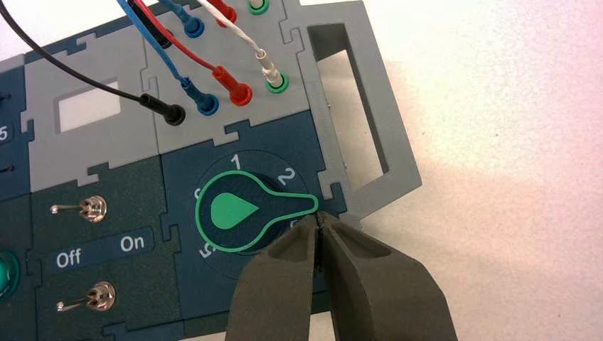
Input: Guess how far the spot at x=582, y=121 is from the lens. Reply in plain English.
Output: The image puts the spot at x=582, y=121 at a depth of 22.3 cm.
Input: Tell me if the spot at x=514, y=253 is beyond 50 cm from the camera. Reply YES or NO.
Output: NO
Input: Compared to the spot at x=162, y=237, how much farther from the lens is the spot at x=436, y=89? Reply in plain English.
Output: Measured from the camera, the spot at x=436, y=89 sits behind the spot at x=162, y=237 by 7.0 cm.
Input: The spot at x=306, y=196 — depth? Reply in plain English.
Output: The spot at x=306, y=196 lies at roughly 14.3 cm from the camera.
